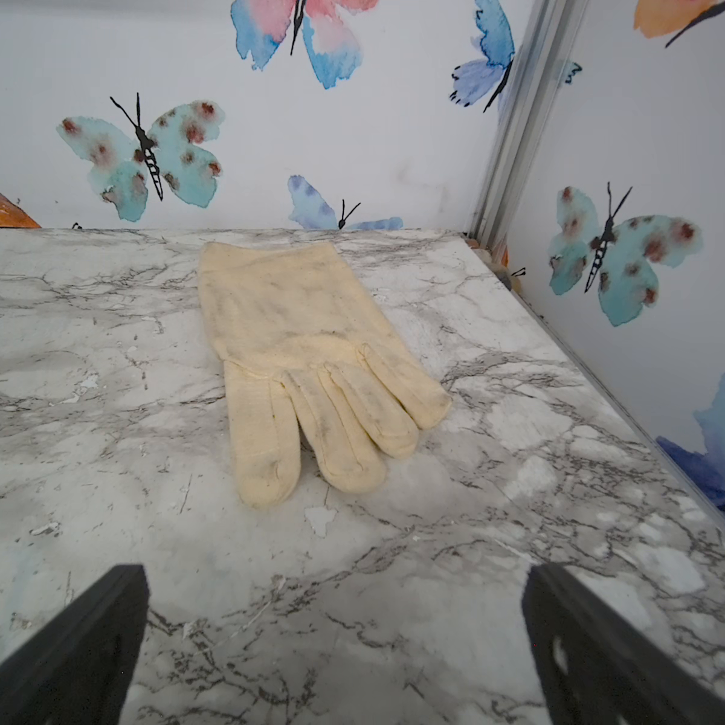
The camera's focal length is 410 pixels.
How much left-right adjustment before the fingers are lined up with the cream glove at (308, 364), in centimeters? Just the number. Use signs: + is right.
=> -1.3
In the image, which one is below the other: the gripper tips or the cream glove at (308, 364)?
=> the gripper tips
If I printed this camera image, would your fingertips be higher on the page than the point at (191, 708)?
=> yes
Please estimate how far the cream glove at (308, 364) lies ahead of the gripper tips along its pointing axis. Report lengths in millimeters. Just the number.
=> 171
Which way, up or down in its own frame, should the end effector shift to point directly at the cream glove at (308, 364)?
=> down
